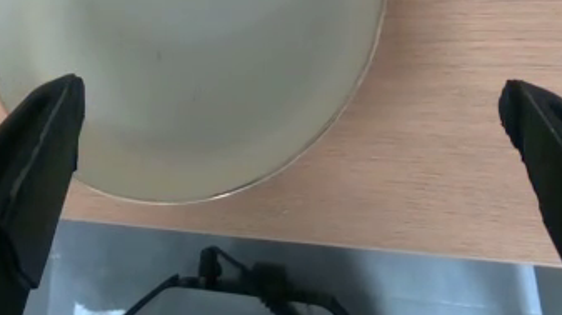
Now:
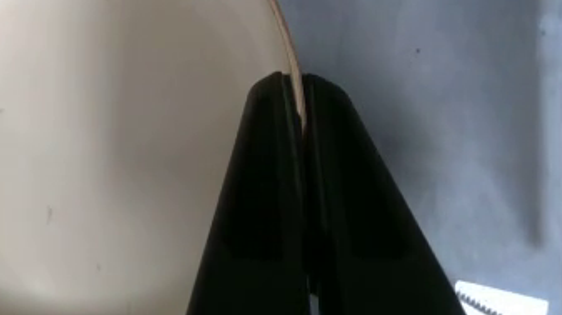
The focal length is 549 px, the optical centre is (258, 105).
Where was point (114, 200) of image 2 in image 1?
out of view
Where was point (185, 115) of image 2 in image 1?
out of view
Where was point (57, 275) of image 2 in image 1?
out of view
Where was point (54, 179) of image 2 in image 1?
out of view
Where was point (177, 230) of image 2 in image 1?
out of view
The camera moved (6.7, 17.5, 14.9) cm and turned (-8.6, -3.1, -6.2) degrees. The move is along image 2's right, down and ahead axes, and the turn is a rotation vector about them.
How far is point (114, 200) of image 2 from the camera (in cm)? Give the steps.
Match in image 1: out of view, so can't triangulate
Estimated depth ~ 16.9 cm
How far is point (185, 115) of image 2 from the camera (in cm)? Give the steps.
Match in image 1: out of view, so can't triangulate
Estimated depth ~ 16.3 cm
